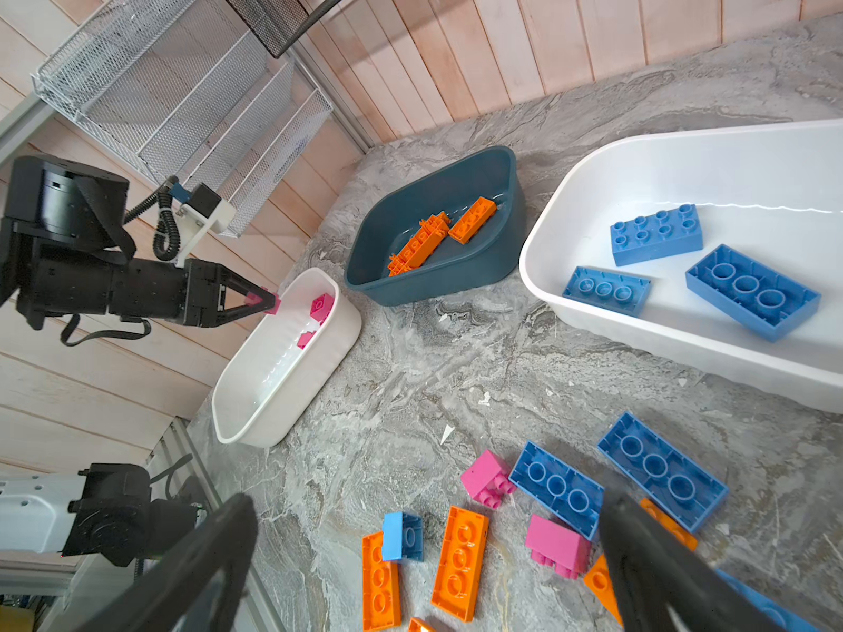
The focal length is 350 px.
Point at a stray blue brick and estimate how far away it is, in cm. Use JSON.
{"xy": [682, 488], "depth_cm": 21.5}
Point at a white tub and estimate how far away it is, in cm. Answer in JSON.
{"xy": [829, 198], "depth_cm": 24.4}
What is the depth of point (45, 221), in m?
0.294
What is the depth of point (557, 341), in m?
0.326
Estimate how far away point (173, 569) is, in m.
0.066
